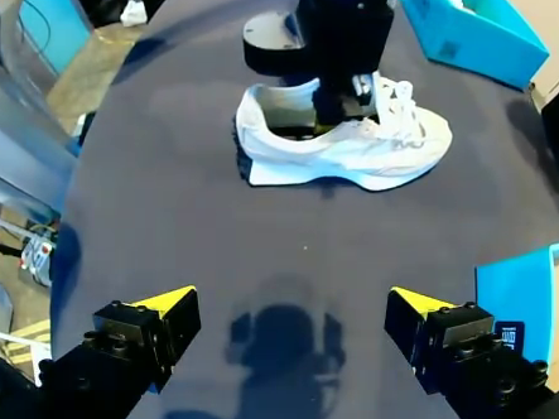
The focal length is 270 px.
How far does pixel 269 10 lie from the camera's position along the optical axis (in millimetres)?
468

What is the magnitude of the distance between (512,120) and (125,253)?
73.7 cm

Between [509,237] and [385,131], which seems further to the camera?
[509,237]

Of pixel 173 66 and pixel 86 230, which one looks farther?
pixel 173 66

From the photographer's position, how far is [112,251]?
31.9 cm

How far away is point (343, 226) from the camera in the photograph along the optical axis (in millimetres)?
321

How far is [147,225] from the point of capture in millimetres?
330

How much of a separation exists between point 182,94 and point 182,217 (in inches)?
8.54

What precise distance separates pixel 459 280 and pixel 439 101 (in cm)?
30.4

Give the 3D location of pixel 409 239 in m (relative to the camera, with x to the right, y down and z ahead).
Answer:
(0.166, 0.040, 0.312)

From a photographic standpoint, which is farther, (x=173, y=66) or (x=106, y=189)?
(x=173, y=66)

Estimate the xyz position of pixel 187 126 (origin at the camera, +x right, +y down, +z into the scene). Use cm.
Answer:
(-14.2, -12.4, 37.4)

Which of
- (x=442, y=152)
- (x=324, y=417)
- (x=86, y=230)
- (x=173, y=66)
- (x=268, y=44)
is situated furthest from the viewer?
(x=173, y=66)

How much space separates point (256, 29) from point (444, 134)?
0.865 feet

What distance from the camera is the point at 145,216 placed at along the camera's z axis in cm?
33.4

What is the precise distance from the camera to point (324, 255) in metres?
0.31

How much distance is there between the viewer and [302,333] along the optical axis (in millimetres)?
284

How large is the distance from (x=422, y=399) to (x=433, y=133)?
351mm

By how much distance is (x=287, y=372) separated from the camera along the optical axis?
0.27 m

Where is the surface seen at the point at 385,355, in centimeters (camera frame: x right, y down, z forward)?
(12.5, 18.0, 27.0)

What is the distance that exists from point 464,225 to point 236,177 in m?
0.33

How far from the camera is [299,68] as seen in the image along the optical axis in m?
0.19

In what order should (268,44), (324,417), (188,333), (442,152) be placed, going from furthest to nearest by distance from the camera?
(442,152)
(324,417)
(268,44)
(188,333)
